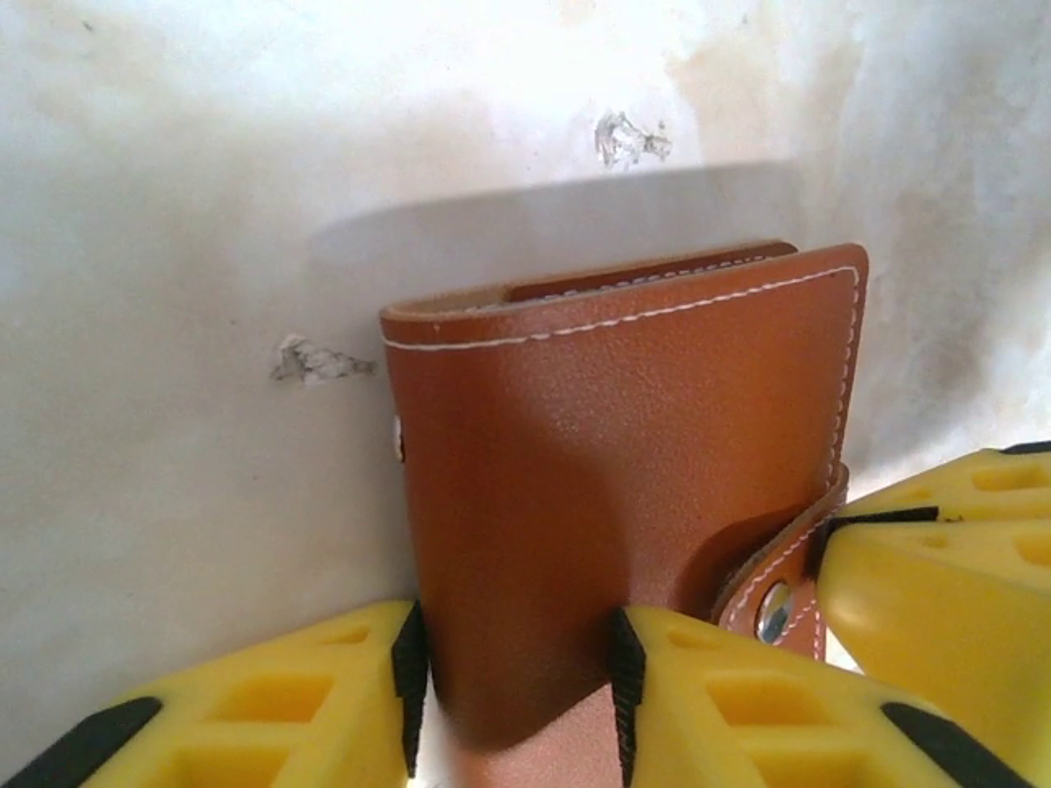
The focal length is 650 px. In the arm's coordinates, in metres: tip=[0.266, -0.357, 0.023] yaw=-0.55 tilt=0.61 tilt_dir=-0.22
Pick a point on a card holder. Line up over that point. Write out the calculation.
Card holder: at (626, 476)
Spot straight below the gripper: (520, 635)
Offset right in the picture ≈ 0.010 m
Offset up in the picture ≈ 0.025 m
Picture right, in the arm's axes = (cos(yaw), sin(yaw)) = (cos(-0.55), sin(-0.55)) = (0.853, -0.523)
Picture up, in the arm's axes = (-sin(yaw), cos(yaw)) = (0.523, 0.853)
Move = offset right × picture right + offset up × picture up = 0.010 × (0.853, -0.523) + 0.025 × (0.523, 0.853) = (0.022, 0.016) m
New position = tip + move = (0.266, -0.357) + (0.022, 0.016) = (0.288, -0.341) m
Distance to move = √(0.022² + 0.016²) = 0.027 m
Lined up before the move (within 0.02 m)? 0.027 ≥ 0.02, so no
